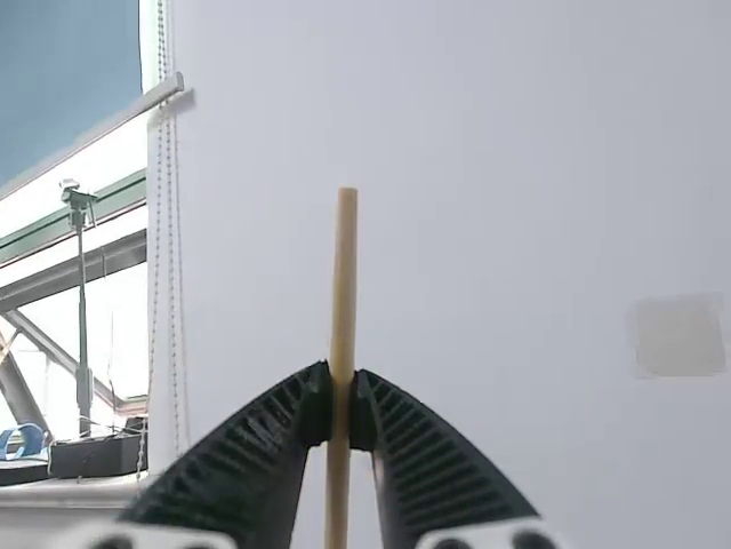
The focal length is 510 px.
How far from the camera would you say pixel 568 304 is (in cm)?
43.0

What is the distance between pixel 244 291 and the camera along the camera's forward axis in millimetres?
612

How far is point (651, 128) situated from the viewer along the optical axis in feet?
1.350

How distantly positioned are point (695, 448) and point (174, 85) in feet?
2.338

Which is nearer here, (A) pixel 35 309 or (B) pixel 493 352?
(B) pixel 493 352

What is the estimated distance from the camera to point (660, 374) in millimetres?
393

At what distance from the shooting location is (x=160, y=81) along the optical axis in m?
0.724

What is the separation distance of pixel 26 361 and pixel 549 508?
1.052 m

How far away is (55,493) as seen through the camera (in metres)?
0.707

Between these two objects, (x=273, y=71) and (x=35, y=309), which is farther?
(x=35, y=309)

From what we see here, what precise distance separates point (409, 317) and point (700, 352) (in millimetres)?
239

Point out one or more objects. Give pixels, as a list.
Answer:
- window (69, 229)

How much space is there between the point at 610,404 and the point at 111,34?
912 millimetres

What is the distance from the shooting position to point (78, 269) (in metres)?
0.911

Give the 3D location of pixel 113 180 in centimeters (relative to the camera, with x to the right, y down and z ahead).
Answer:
(-45.5, -16.5, 89.4)

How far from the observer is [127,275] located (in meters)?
0.878

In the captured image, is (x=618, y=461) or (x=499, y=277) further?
(x=499, y=277)

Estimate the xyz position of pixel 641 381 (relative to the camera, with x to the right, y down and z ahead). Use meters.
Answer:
(0.204, 0.082, 0.399)
